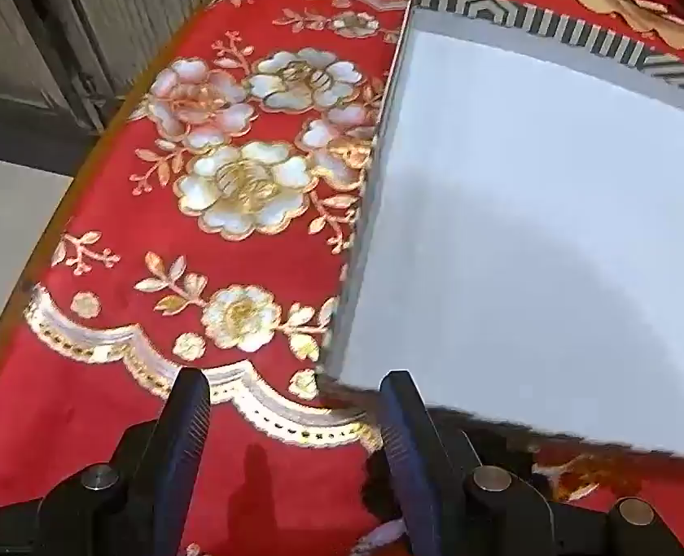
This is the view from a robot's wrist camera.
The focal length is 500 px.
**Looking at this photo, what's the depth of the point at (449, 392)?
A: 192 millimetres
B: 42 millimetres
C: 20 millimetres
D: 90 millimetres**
A

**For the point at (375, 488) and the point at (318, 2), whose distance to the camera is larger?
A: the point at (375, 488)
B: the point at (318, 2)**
B

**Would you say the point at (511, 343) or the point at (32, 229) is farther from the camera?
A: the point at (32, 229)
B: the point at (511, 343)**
A

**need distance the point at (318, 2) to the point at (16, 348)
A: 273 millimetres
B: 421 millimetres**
A

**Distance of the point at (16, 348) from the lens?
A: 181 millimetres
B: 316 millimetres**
A

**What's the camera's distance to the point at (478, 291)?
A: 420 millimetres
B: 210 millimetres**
B

